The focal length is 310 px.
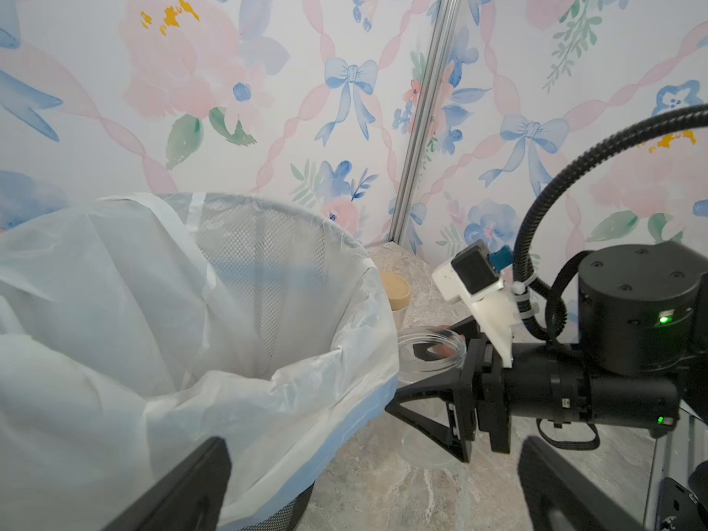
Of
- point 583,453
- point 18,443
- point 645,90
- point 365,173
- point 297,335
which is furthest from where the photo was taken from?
point 365,173

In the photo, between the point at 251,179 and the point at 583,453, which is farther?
the point at 251,179

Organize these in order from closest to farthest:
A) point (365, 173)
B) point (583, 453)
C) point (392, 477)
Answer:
point (392, 477) → point (583, 453) → point (365, 173)

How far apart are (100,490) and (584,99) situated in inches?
31.18

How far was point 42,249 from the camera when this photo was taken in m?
0.195

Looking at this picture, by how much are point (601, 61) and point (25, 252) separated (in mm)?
799

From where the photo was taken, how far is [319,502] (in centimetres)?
34.1

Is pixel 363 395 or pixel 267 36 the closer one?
pixel 363 395

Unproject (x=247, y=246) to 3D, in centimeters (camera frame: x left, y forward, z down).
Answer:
(10.9, 32.7, -1.7)

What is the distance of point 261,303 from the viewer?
35.6 centimetres

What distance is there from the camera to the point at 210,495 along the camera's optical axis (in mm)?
83

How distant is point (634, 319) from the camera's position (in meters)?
0.164

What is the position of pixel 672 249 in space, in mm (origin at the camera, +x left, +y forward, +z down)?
(-196, 175, -9)

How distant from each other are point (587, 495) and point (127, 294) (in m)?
0.284

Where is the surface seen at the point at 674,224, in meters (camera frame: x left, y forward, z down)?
(-0.560, 0.497, -0.066)

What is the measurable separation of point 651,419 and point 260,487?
0.244 metres

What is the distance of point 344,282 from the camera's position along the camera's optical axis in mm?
277

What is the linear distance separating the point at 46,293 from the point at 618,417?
36.6 centimetres

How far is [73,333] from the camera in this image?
0.194 metres

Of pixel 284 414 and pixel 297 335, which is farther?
pixel 297 335

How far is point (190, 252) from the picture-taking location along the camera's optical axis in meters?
0.294

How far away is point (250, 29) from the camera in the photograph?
51.1 cm

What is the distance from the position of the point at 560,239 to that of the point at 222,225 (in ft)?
2.179
